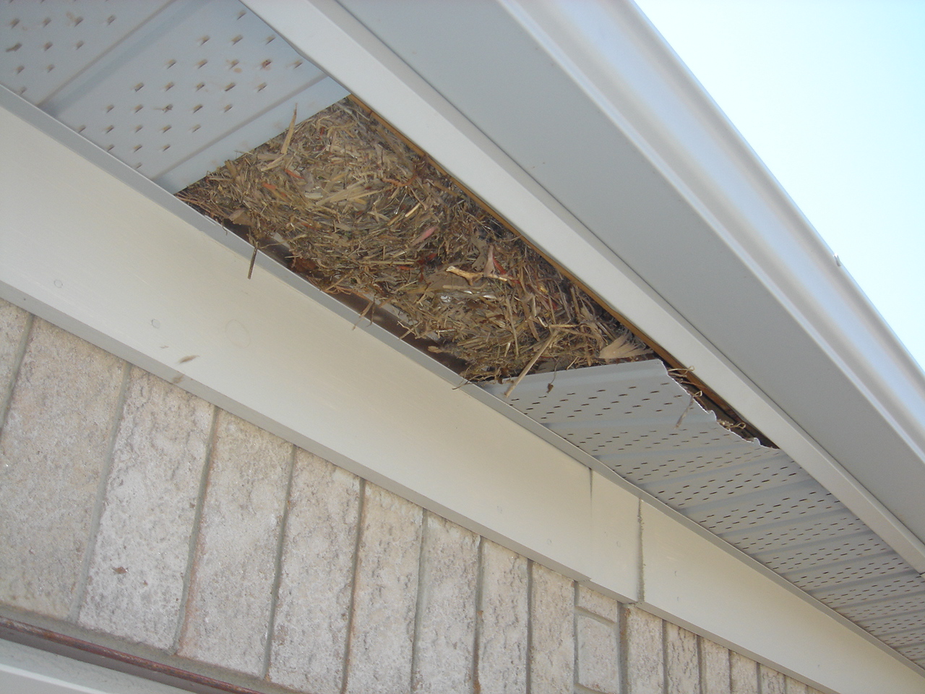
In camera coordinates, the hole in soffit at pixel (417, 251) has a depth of 1.16 metres.
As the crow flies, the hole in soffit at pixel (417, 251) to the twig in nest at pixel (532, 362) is 0.20 metres.
